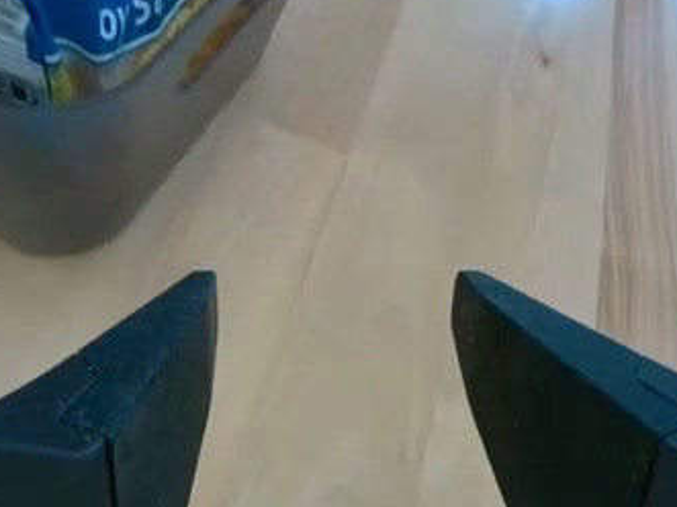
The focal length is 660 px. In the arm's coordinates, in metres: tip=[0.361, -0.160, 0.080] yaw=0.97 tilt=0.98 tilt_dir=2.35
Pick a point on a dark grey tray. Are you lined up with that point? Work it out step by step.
Dark grey tray: pixel (93, 164)
Spot straight below the gripper: (228, 426)
Offset right in the picture ≈ -0.044 m
Offset up in the picture ≈ 0.043 m
Picture right, in the arm's axes = (cos(yaw), sin(yaw)) = (cos(0.97), sin(0.97)) = (0.565, 0.825)
Picture up, in the arm's axes = (-sin(yaw), cos(yaw)) = (-0.825, 0.565)
Move = offset right * picture right + offset up * picture up = -0.044 * (0.565, 0.825) + 0.043 * (-0.825, 0.565) = (-0.060, -0.012) m
Goal = tip + move = (0.361, -0.160) + (-0.060, -0.012) = (0.301, -0.172) m
Length of the move = sqrt((-0.060)^2 + (-0.012)^2) = 0.061 m
Lined up (within 0.02 m)? 0.061 >= 0.02, so no
